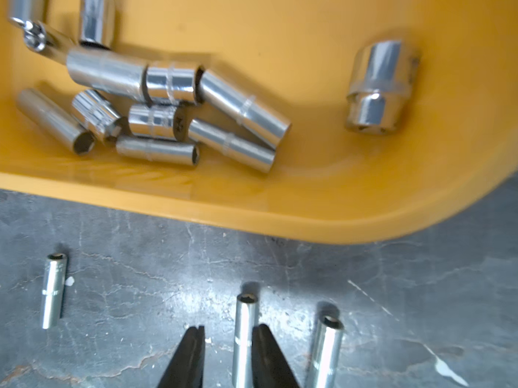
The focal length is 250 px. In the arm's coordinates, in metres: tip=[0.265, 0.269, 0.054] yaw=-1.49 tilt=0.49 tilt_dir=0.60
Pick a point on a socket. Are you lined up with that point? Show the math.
Socket: pixel (244, 319)
Going straight down, the gripper lands at: (247, 293)
Error right in the picture ≈ -0.001 m
Error up in the picture ≈ -0.011 m
Picture right, in the arm's axes = (cos(yaw), sin(yaw)) = (cos(-1.49), sin(-1.49)) = (0.081, -0.997)
Picture up, in the arm's axes = (-sin(yaw), cos(yaw)) = (0.997, 0.081)
Move = error right × picture right + error up × picture up = -0.001 × (0.081, -0.997) + (-0.011) × (0.997, 0.081) = (-0.011, 0.000) m
Target = tip + move = (0.265, 0.269) + (-0.011, 0.000) = (0.254, 0.269) m
Distance to move = √((-0.011)² + 0.000²) = 0.011 m
Lined up (within 0.02 m)? 0.011 < 0.02, so yes
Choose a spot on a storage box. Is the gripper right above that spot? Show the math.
Storage box: pixel (224, 210)
Going straight down, the gripper lands at: (247, 293)
Error right in the picture ≈ 0.004 m
Error up in the picture ≈ 0.048 m
Picture right, in the arm's axes = (cos(yaw), sin(yaw)) = (cos(-1.49), sin(-1.49)) = (0.081, -0.997)
Picture up, in the arm's axes = (-sin(yaw), cos(yaw)) = (0.997, 0.081)
Move = error right × picture right + error up × picture up = 0.004 × (0.081, -0.997) + 0.048 × (0.997, 0.081) = (0.048, 0.000) m
Target = tip + move = (0.265, 0.269) + (0.048, 0.000) = (0.313, 0.269) m
Distance to move = √(0.048² + 0.000²) = 0.048 m
Lined up (within 0.02 m)? 0.048 ≥ 0.02, so no
